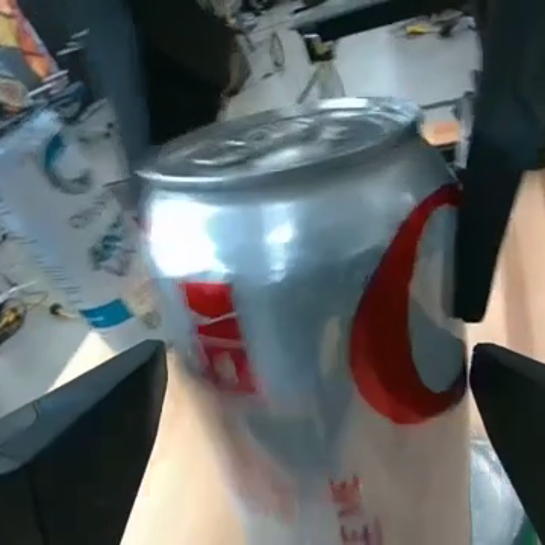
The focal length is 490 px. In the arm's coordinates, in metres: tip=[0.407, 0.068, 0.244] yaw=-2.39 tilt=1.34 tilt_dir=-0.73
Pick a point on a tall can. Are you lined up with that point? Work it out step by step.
Tall can: pixel (303, 197)
Where the gripper would land, going straight down: (320, 362)
Error right in the picture: about 0.012 m, ignoring height (the point only appears left of the landing spot because of the viewpoint)
Error up in the picture: about -0.012 m, ignoring height (the point only appears above the landing spot because of the viewpoint)
Picture right, in the arm's axes = (cos(yaw), sin(yaw)) = (cos(-2.39), sin(-2.39)) = (-0.731, -0.683)
Picture up, in the arm's axes = (-sin(yaw), cos(yaw)) = (0.683, -0.731)
Move = error right * picture right + error up * picture up = 0.012 * (-0.731, -0.683) + (-0.012) * (0.683, -0.731) = (-0.017, 0.001) m
New position = tip + move = (0.407, 0.068) + (-0.017, 0.001) = (0.390, 0.069) m
Distance to move = sqrt((-0.017)^2 + 0.001^2) = 0.017 m
Lined up (within 0.02 m)? 0.017 < 0.02, so yes
